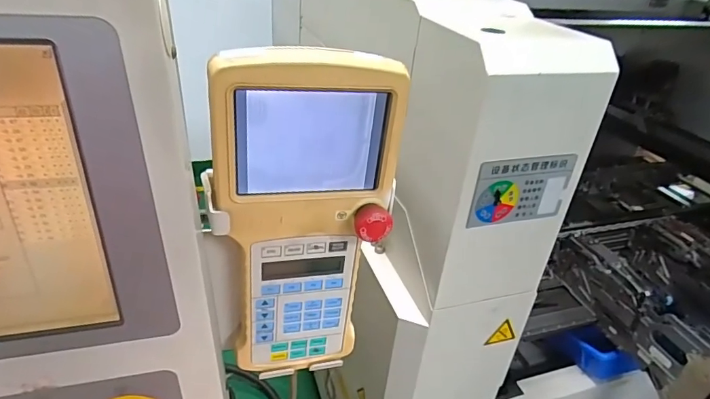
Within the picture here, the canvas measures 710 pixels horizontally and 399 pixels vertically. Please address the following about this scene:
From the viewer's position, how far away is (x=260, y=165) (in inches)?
12.73

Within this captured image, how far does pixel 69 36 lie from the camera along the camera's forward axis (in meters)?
0.223

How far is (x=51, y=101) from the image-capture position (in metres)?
0.237

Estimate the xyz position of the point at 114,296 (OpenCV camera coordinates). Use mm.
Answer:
(-160, 64, 304)

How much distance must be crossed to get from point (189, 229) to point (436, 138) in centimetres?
42.4

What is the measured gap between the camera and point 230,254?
0.392 metres

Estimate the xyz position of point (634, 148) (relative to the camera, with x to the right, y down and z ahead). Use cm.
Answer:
(107.7, -19.8, 176.0)

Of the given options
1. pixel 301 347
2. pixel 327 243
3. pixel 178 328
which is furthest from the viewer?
pixel 301 347

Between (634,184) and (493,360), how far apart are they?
1128 millimetres

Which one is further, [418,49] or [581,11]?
[581,11]

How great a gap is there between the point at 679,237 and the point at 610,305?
361 mm

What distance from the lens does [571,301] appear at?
1.086 metres

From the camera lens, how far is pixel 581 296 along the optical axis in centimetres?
108.5

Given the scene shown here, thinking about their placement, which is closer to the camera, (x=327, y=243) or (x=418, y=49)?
(x=327, y=243)

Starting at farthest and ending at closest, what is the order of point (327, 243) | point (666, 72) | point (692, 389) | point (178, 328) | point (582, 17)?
point (666, 72) > point (582, 17) > point (692, 389) > point (327, 243) > point (178, 328)

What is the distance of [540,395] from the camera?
1.024 metres

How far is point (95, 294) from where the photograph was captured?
0.989 feet

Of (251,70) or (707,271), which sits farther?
(707,271)

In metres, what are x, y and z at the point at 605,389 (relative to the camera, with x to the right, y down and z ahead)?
(0.640, 0.487, 1.169)

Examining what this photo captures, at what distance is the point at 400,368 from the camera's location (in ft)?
2.528

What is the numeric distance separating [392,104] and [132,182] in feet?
0.571

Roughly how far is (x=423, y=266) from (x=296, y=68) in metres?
0.478

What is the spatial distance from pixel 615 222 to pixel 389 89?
3.718ft
